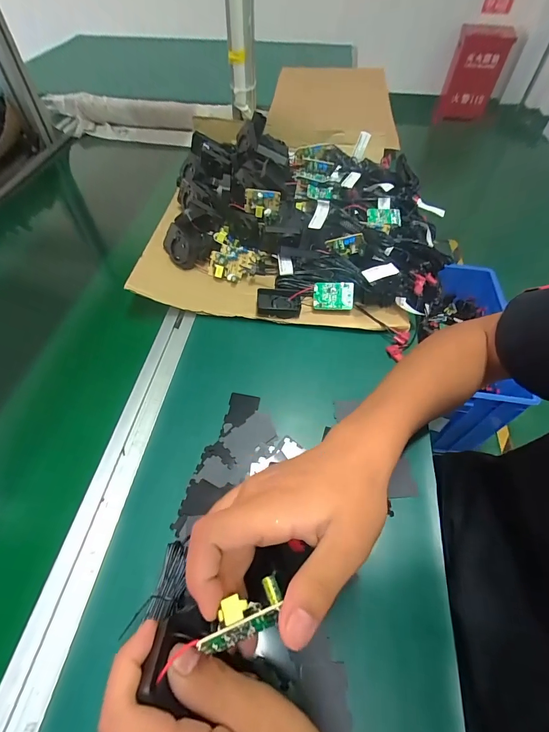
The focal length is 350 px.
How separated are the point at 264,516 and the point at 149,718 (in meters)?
0.103

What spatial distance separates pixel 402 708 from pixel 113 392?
3.480ft

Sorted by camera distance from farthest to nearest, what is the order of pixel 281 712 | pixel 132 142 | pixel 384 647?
1. pixel 132 142
2. pixel 384 647
3. pixel 281 712

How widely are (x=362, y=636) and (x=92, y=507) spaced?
26.6 cm

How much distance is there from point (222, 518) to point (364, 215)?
50.2 cm

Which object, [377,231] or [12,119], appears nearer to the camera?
[377,231]

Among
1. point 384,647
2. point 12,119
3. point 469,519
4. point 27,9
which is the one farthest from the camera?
point 27,9

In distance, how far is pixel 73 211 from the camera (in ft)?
2.752

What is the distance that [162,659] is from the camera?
186mm

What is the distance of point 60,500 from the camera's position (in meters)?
1.039

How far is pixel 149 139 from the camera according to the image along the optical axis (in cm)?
79.5

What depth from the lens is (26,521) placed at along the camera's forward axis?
975mm

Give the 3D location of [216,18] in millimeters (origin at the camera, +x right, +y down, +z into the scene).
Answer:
(-113, -670, 671)

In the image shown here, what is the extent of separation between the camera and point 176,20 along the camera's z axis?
76.9 cm

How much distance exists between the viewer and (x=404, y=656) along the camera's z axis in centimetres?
28.3

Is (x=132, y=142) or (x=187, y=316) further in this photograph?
(x=132, y=142)

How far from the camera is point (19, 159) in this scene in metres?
0.697

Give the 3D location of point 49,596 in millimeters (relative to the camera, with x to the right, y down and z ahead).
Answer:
(-185, 190, 287)

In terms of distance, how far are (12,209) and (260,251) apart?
1.890 ft

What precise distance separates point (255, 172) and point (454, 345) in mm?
398

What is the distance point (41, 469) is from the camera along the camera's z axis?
101.8 cm

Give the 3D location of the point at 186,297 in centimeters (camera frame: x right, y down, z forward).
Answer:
(-11.9, -9.2, 47.1)
